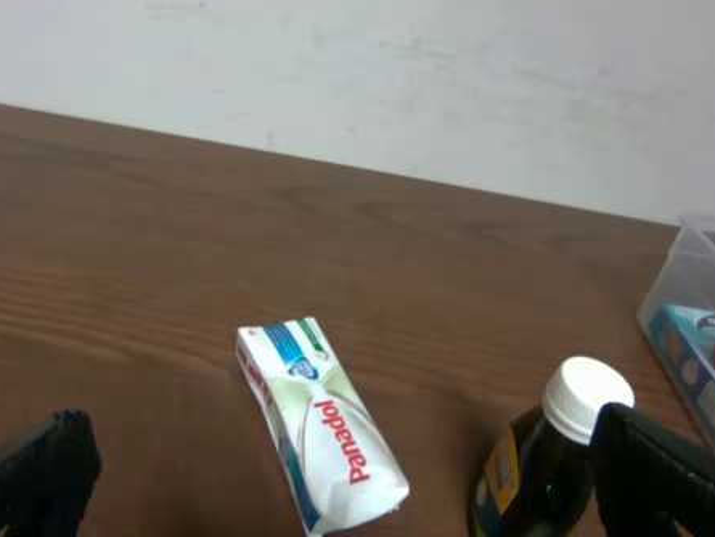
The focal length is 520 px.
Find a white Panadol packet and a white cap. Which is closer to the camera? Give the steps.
White Panadol packet: pixel (322, 430), depth ≈ 26.1 cm
White cap: pixel (588, 393), depth ≈ 20.4 cm
Comparison: 20.4 < 26.1
Closer to the camera: white cap
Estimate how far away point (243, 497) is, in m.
0.259
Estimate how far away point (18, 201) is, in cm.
44.3
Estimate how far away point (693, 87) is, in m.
0.554
